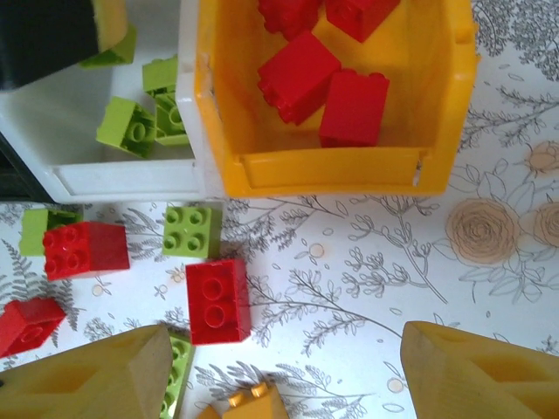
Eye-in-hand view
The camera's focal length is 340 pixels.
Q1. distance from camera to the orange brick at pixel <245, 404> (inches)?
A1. About 7.7 inches

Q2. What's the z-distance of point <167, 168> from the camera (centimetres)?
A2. About 19.8 centimetres

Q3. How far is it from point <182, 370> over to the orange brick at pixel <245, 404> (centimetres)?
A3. About 4.6 centimetres

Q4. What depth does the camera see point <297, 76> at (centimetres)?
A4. About 19.6 centimetres

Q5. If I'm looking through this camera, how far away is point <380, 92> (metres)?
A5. About 0.186 metres

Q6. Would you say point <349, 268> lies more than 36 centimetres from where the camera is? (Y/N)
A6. N

